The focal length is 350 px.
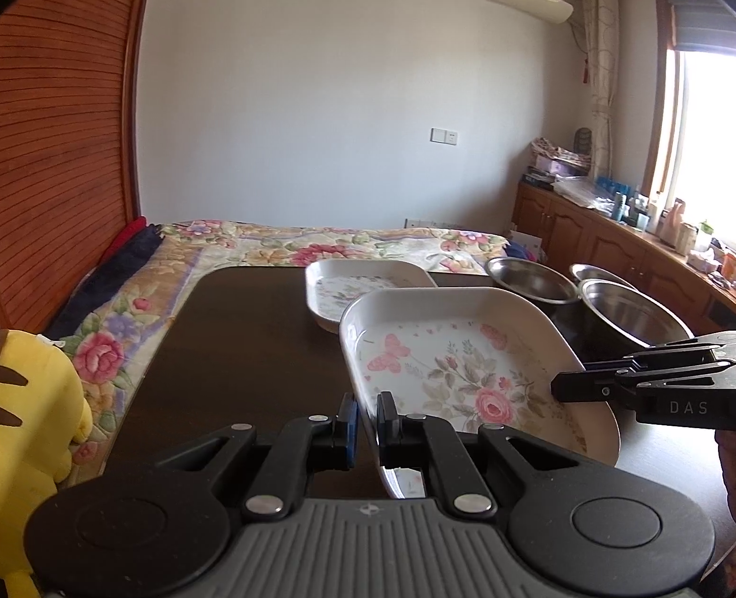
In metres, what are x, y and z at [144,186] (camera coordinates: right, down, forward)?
(-1.231, -0.640, 1.600)

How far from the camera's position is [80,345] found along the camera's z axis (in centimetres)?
47.4

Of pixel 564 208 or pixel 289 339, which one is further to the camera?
pixel 564 208

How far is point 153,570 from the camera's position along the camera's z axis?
34mm

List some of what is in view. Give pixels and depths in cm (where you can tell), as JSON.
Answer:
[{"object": "yellow plush toy", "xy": [32, 417]}, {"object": "bed", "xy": [320, 247], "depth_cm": 111.5}, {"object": "large floral plate", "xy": [462, 370], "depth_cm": 19.2}, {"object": "dark table", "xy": [235, 342], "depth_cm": 28.9}]

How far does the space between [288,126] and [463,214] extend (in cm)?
111.5

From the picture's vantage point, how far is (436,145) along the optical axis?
1799 mm

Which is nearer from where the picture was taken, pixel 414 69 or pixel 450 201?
pixel 414 69

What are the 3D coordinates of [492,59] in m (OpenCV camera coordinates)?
(0.690, -1.370, 1.567)

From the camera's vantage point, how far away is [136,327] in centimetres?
58.6

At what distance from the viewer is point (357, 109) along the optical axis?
1.646 m

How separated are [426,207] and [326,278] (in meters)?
1.705

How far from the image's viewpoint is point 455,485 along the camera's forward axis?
0.205 ft

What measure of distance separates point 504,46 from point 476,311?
6.844 feet

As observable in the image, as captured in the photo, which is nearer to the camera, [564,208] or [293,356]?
[293,356]

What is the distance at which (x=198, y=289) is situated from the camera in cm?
36.1

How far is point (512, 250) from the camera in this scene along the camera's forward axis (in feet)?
4.108

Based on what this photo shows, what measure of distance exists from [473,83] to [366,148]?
720 millimetres
